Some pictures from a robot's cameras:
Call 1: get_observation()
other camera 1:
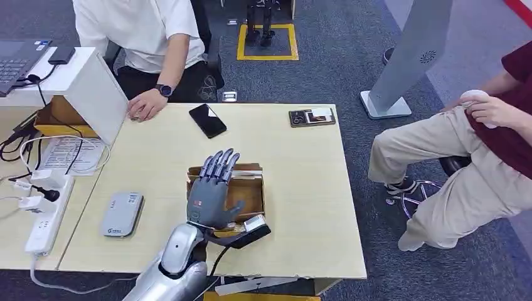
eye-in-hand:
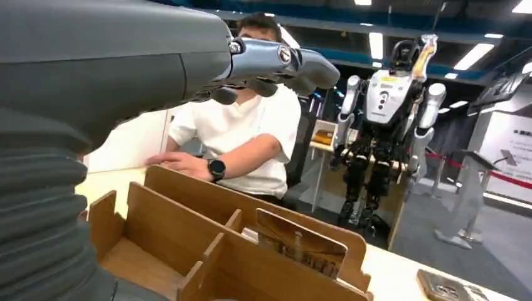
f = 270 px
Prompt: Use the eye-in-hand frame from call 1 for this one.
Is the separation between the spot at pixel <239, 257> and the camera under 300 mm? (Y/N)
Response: Y.

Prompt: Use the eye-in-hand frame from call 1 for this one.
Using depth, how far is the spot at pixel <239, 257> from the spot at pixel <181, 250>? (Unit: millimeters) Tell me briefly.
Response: Looks like 53 mm.

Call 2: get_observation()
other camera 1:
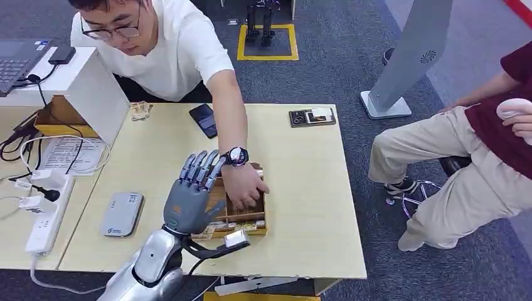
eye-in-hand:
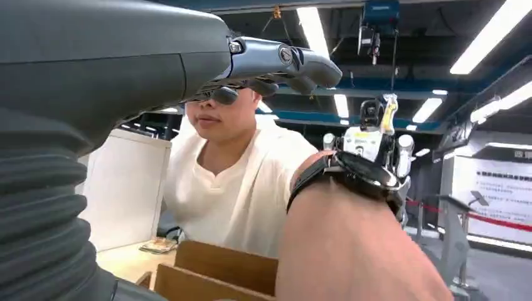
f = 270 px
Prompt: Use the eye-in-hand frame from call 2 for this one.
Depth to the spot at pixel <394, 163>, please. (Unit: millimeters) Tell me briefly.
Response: Close to 1866 mm.

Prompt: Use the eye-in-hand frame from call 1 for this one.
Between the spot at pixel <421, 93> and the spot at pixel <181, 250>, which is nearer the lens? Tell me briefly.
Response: The spot at pixel <181, 250>, by the look of it.

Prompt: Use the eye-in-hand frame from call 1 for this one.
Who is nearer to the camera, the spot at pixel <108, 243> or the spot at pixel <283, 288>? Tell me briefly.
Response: Looks like the spot at pixel <283, 288>.

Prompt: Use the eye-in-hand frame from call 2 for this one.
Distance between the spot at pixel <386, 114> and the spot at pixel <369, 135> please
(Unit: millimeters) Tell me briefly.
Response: Best guess: 202 mm.

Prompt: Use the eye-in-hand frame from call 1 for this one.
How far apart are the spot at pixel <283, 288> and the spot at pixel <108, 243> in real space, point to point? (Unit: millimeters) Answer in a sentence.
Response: It's about 144 mm.

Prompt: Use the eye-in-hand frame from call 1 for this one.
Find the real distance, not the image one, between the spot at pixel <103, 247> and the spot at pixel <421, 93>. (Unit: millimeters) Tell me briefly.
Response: Approximately 1986 mm.

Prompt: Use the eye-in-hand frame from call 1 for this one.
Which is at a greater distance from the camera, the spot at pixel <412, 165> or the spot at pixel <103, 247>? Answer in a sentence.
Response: The spot at pixel <412, 165> is further away.

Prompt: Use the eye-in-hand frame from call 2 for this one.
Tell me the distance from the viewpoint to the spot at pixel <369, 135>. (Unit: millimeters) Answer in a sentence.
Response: I'd estimate 1900 mm.

